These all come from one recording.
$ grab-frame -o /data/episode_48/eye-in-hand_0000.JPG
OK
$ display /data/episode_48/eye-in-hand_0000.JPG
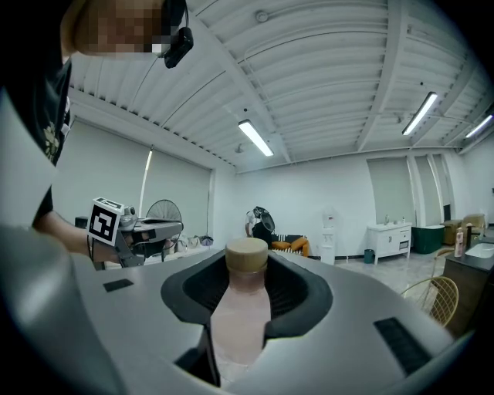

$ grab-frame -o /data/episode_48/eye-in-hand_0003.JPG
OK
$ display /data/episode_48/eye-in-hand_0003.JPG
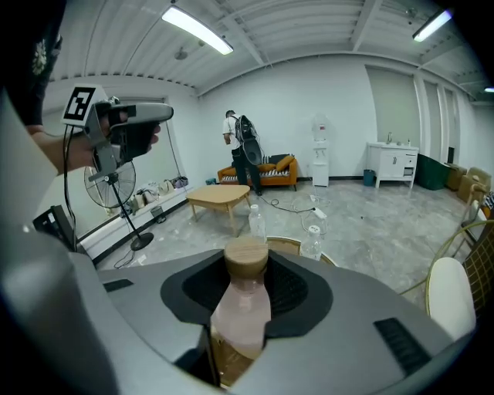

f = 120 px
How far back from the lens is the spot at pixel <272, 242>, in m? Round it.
0.6 meters
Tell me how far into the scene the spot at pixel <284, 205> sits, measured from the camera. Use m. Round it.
1.8 meters
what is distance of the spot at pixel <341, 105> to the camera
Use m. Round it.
1.6 meters
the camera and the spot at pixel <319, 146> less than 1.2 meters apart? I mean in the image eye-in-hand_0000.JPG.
no
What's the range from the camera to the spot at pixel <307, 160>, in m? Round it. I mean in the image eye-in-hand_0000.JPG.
3.1 meters
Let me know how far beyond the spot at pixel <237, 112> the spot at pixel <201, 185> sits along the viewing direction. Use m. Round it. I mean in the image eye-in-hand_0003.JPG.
0.6 meters
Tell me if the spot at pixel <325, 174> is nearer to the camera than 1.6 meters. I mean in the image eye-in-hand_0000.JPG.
no
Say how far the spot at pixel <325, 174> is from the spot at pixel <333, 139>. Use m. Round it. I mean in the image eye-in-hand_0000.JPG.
1.0 meters
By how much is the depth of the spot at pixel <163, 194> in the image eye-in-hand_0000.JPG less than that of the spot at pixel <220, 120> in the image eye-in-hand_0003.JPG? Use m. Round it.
0.5 meters
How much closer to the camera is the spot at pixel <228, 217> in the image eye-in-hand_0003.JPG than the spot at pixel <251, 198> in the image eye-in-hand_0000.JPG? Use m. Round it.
2.2 meters
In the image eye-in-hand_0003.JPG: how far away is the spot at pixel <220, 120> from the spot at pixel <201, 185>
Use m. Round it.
1.9 meters
